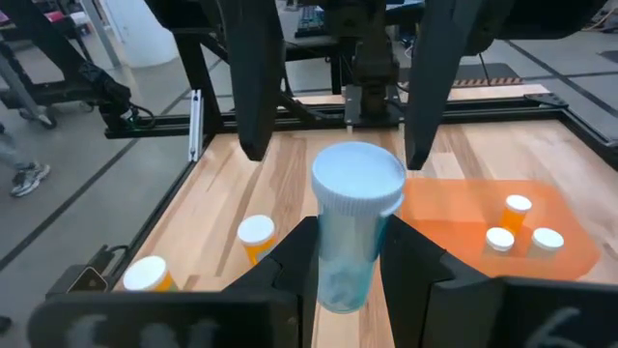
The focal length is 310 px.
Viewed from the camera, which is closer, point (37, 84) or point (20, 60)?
point (37, 84)

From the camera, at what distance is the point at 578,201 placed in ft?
1.468

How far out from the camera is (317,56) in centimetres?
107.7

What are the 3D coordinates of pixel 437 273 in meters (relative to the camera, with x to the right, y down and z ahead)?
(0.026, 0.020, 0.065)

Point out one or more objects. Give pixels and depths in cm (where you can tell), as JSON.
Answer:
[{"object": "orange bin", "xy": [463, 221], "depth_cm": 43.6}, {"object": "bluish-clear bottle", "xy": [352, 224]}]

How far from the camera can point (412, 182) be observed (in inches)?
16.68

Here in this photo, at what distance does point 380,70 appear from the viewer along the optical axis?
583 millimetres

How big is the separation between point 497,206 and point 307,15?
110.9 centimetres

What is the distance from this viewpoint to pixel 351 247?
3.71 inches

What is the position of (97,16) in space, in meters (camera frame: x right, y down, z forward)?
(-2.435, -1.812, 3.504)

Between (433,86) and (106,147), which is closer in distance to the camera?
(433,86)

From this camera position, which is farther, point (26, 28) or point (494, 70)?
point (494, 70)

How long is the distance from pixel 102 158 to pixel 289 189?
2.486 m

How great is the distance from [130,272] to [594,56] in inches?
176.99

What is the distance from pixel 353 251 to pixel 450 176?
18.97 inches

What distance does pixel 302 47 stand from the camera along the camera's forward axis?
104.9 centimetres

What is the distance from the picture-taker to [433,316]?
0.061 m

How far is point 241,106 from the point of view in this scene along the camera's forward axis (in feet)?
0.306
